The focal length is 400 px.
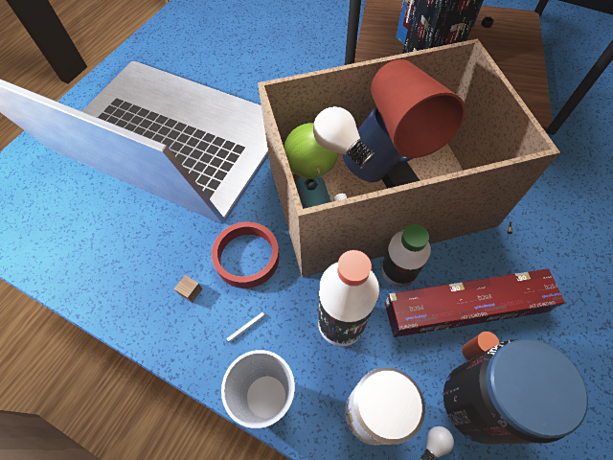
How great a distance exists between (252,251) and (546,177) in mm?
474

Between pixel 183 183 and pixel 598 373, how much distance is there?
55.7cm

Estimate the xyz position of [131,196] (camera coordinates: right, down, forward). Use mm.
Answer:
(-273, -52, 630)

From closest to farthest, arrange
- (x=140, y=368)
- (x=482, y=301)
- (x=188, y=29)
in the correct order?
(x=482, y=301), (x=188, y=29), (x=140, y=368)

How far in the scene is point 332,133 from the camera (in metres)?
0.477

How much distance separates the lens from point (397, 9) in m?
0.831

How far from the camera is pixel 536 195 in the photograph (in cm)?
62.2

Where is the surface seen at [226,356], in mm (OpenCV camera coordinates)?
(-102, 160, 513)

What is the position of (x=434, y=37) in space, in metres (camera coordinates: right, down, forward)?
(0.203, -0.305, 0.641)

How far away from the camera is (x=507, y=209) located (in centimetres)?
54.8

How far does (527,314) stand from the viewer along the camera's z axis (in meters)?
0.528

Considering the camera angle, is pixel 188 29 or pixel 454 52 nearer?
pixel 454 52

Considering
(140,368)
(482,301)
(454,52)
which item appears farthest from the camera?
(140,368)

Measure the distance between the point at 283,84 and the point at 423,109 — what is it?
185 millimetres

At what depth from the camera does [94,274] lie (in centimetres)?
56.8

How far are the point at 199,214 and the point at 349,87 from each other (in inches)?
11.15

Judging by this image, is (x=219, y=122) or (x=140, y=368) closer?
(x=219, y=122)

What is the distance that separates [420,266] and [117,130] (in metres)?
0.374

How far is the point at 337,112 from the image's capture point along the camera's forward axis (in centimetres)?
47.9

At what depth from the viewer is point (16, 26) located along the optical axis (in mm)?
1836

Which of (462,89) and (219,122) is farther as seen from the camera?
(219,122)

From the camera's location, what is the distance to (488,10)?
826 mm

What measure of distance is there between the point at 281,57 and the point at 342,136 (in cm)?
38.1
